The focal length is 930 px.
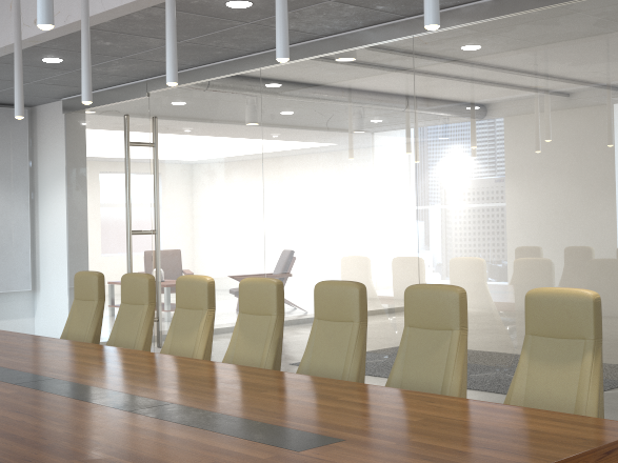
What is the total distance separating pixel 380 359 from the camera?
8.20 meters

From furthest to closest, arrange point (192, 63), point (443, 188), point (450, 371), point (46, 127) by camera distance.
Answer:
point (46, 127) > point (192, 63) > point (443, 188) > point (450, 371)

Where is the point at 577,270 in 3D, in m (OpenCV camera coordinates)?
(1.95, 0.29, 6.75)

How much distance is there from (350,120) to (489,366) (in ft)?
8.36

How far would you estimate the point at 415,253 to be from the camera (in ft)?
25.8

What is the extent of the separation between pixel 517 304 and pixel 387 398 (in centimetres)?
275

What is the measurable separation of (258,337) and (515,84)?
274 cm

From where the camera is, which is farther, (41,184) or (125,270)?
(41,184)

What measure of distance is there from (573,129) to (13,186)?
830 centimetres

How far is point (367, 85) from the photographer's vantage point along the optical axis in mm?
8235

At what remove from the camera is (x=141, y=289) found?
7.72 m

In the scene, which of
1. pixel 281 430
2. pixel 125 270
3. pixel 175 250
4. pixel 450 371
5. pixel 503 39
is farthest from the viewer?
pixel 125 270

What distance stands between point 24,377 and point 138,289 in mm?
2152

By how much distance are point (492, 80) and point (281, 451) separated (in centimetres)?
444

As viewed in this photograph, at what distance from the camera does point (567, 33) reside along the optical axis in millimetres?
6762

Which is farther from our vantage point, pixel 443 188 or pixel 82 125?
pixel 82 125

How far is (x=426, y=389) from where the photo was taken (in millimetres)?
5381

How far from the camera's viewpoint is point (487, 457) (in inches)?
136

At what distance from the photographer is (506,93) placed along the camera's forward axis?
7164 millimetres

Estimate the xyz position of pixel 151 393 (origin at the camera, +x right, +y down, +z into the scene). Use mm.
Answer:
(-842, 861, 5005)

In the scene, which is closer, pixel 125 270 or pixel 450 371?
pixel 450 371

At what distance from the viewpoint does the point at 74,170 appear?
12.1 meters

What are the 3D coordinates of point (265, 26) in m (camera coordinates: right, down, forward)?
(-0.37, -1.77, 8.06)
